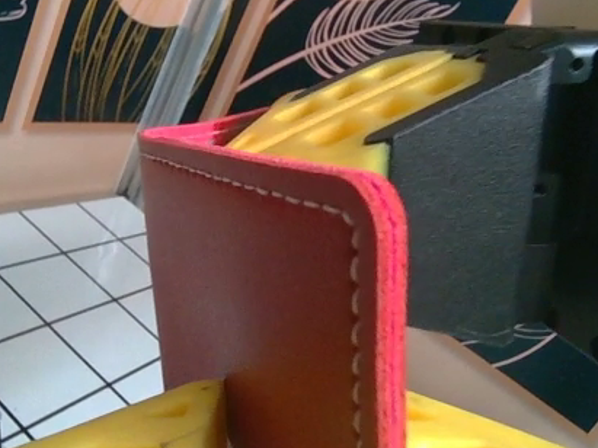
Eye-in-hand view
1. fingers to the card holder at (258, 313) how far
The card holder at (258, 313) is 2.4 cm away.
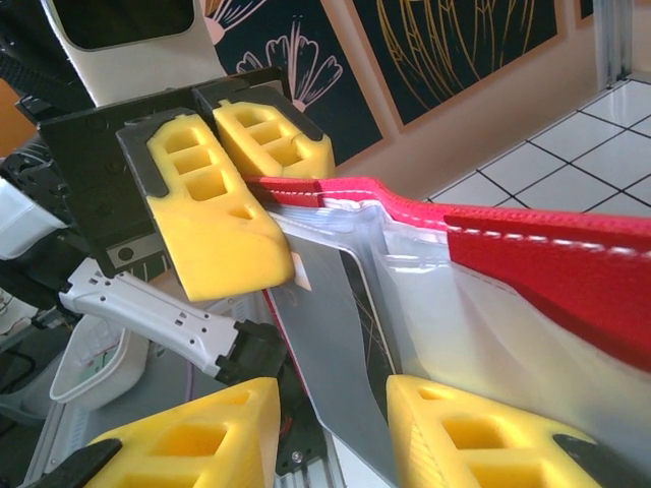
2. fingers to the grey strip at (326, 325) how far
The grey strip at (326, 325) is 1.8 cm away.
